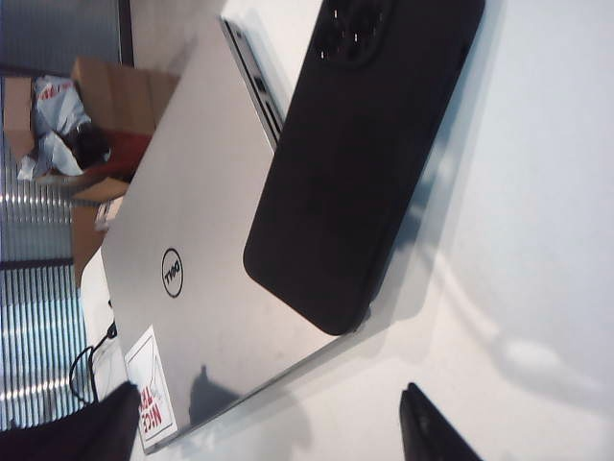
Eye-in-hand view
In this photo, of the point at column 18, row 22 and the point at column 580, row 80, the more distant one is the point at column 18, row 22.
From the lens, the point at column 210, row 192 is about 301 mm away.
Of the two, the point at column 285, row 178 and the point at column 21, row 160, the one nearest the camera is the point at column 285, row 178.
